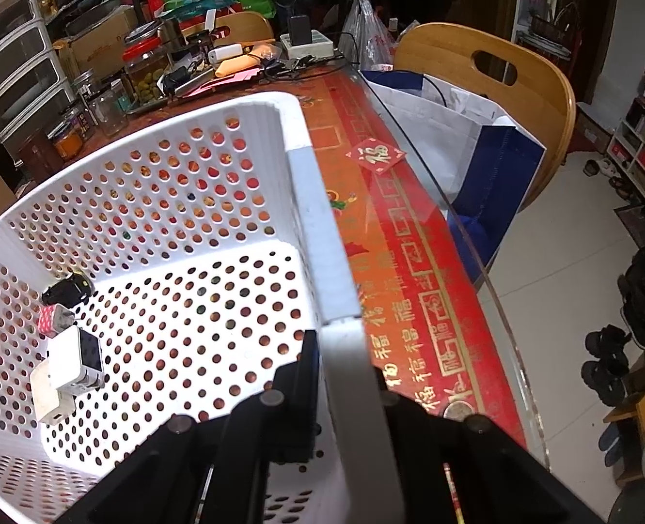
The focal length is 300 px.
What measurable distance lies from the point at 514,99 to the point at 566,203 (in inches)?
50.35

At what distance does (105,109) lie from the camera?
0.427 metres

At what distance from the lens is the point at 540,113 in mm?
305

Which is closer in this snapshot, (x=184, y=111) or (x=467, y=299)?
(x=467, y=299)

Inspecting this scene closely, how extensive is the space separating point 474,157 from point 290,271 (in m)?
0.303

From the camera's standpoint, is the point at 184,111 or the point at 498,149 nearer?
the point at 498,149

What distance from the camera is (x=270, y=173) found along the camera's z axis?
0.760ft

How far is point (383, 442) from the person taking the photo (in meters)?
0.067

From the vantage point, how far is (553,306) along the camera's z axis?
87.8cm

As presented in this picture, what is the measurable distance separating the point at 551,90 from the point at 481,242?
10.73 inches

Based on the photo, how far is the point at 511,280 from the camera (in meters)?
0.960

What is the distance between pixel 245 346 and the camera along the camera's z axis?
0.618ft

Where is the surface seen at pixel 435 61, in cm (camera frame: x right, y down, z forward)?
(24.3, -43.4, 50.4)

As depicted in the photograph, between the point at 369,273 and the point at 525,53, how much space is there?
1.403 feet

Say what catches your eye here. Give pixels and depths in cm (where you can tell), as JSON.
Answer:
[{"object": "glass jar", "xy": [148, 71]}, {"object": "wooden chair", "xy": [498, 71], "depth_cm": 44.4}, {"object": "counter", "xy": [406, 240], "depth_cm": 22.9}]

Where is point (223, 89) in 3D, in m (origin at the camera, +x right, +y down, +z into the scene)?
(-0.194, -0.337, 0.489)

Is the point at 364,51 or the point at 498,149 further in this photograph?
the point at 364,51

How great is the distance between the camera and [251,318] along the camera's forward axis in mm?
199
